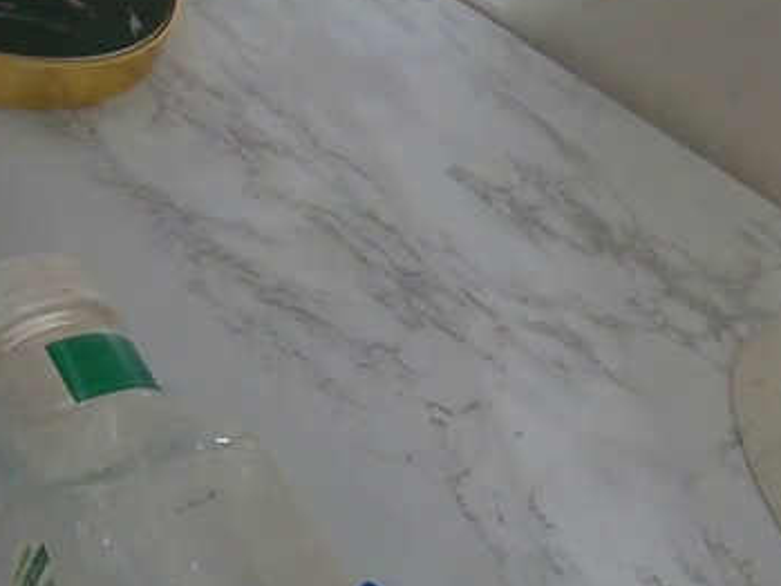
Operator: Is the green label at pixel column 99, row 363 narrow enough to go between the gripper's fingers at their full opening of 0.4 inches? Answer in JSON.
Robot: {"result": false}
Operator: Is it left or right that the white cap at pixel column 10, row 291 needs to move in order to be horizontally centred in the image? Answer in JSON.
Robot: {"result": "right"}
